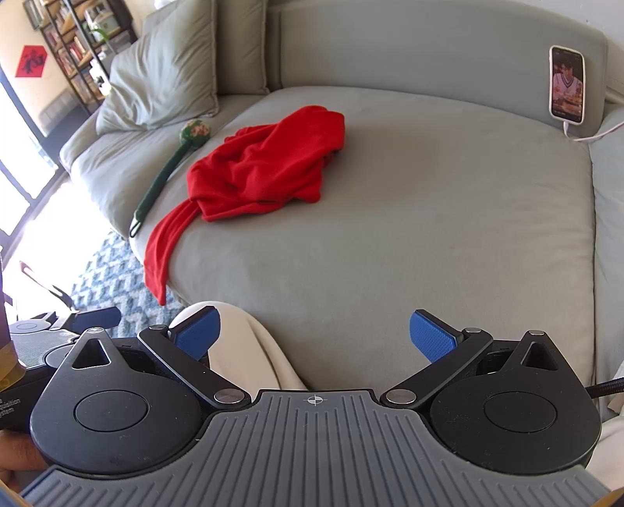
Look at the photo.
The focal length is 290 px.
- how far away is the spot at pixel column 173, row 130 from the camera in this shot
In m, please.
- 0.747 metres or so.
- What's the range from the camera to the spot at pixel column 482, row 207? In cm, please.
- I'd estimate 34.0 centimetres.
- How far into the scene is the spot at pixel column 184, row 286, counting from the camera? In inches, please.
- Estimated at 15.0 inches.
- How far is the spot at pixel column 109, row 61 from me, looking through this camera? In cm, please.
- Around 116.1 centimetres.
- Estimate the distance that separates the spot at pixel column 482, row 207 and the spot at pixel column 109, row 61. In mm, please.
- Best guess: 2047 millimetres.
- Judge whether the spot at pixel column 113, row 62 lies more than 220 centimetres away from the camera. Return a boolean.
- False
